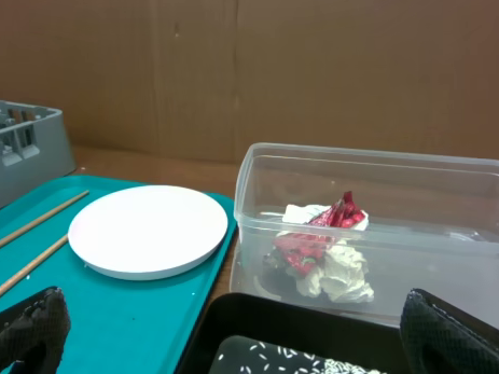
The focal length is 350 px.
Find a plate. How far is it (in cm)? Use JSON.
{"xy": [148, 230], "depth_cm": 43.3}
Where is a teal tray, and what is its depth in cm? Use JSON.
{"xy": [134, 316], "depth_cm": 31.8}
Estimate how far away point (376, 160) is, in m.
0.428
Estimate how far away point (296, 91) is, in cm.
56.7
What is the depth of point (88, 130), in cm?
70.0
